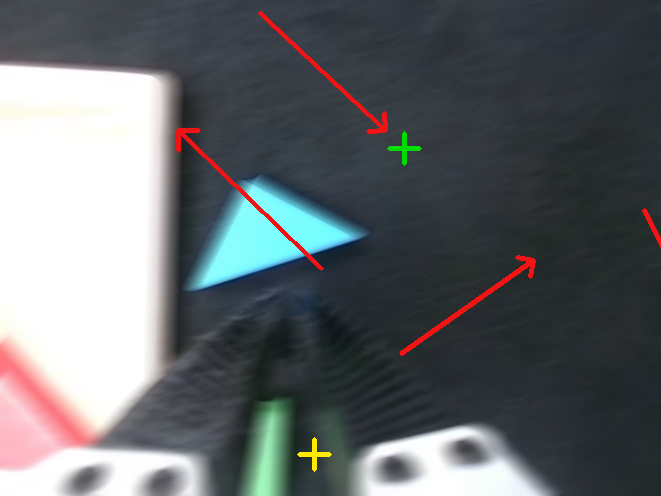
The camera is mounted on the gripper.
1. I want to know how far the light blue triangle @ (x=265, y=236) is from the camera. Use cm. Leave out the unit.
12.5
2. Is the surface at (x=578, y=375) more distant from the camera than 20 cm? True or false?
false
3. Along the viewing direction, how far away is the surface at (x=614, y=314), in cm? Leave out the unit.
13.6
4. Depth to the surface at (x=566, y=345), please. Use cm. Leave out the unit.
13.7
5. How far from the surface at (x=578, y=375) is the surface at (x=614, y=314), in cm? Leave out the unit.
2.0
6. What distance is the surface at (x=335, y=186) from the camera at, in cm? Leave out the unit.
13.3
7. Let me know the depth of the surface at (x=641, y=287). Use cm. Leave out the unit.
13.6
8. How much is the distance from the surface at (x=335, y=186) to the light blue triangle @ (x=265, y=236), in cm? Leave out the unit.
2.5
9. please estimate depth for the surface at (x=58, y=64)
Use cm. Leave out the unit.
13.1
